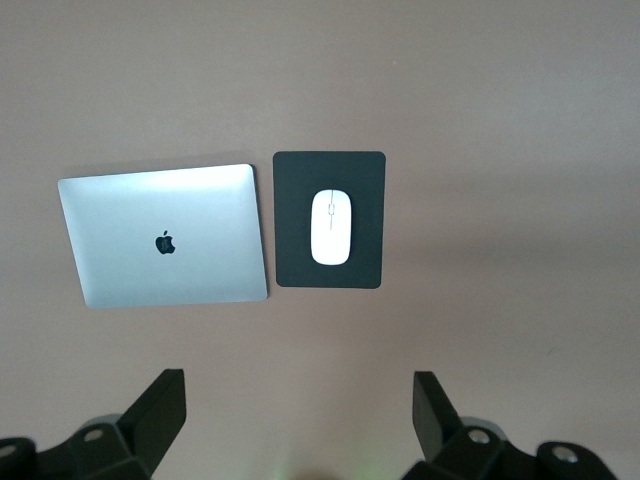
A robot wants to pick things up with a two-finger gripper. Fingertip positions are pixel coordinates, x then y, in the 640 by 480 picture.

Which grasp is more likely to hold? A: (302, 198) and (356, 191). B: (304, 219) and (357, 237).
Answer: B

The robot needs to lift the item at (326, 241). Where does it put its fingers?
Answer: [[305, 225], [356, 226]]

